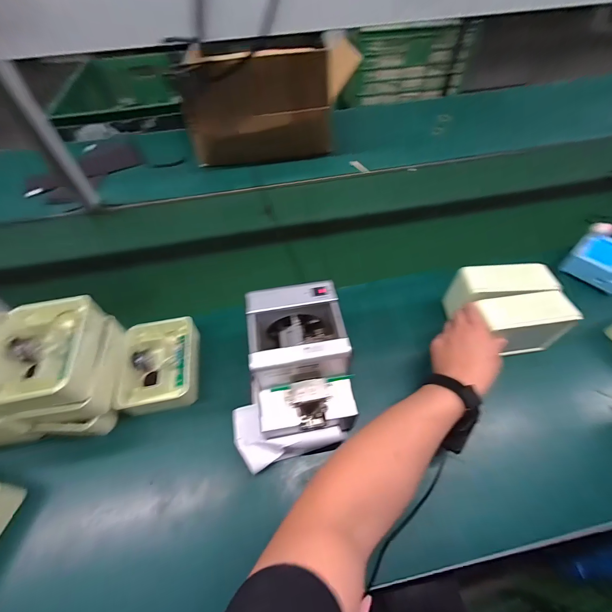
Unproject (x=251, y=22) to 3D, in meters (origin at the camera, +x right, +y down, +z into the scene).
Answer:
(-0.049, -0.254, 0.266)

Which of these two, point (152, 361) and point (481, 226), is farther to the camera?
point (481, 226)

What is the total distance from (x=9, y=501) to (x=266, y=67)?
1.01 meters

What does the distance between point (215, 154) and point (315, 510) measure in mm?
918

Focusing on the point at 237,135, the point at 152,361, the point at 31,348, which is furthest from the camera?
the point at 237,135

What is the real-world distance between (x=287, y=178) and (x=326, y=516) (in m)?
1.05

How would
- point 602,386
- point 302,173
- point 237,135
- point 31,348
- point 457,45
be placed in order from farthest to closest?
point 457,45
point 302,173
point 237,135
point 602,386
point 31,348

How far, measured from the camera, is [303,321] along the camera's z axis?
447 mm

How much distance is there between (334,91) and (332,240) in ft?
1.35

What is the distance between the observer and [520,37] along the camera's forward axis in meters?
1.43

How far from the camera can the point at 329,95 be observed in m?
0.80

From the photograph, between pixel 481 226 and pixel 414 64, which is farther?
pixel 414 64

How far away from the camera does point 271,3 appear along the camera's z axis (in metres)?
0.26

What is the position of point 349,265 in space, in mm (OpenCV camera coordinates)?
(109, -101, 736)

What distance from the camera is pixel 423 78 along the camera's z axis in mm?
1559

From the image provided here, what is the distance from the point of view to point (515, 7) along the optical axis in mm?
1333

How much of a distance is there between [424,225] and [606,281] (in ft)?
1.13

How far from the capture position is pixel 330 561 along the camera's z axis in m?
0.25

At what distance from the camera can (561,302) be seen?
450 millimetres

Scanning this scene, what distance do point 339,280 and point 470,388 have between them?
431mm

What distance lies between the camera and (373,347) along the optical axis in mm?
539

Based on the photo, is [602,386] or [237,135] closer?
[602,386]

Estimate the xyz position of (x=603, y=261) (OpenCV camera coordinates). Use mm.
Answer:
(559, -84, 556)
